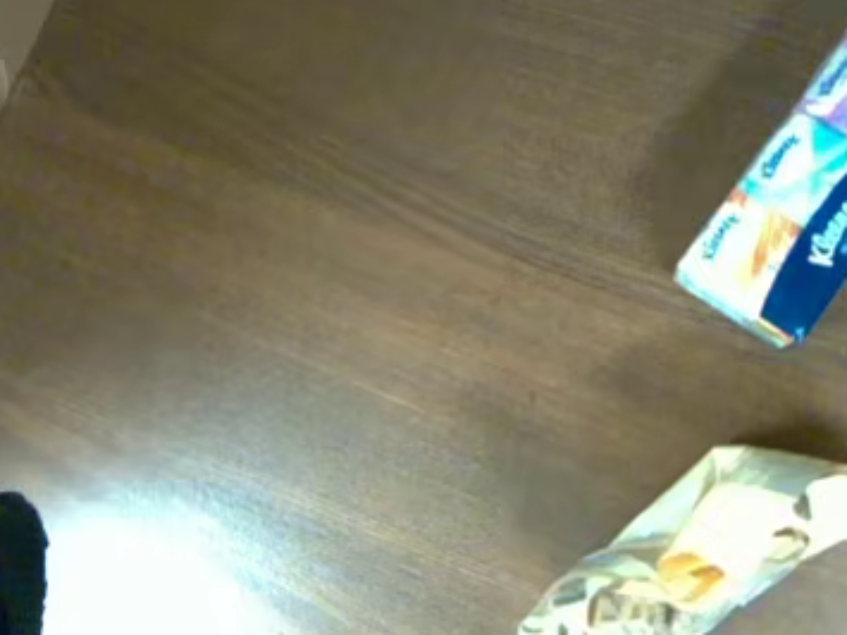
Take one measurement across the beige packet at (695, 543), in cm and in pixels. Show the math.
Physical size ≈ 6.8 cm
Endpoints: (661, 494), (739, 606)
Size in the image = √((739 - 661)² + (606 - 494)²) = 136 px
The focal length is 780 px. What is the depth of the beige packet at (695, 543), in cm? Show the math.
Distance = focal length × physical size / size in the image = 780 × 6.8 / 136 = 39.0 cm
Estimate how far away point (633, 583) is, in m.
0.364
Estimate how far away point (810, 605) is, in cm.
41.4
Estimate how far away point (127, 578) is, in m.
0.480
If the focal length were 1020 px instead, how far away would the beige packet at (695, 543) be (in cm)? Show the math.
Distance = focal length × physical size / size in the image = 1020 × 6.8 / 136 = 51.0 cm
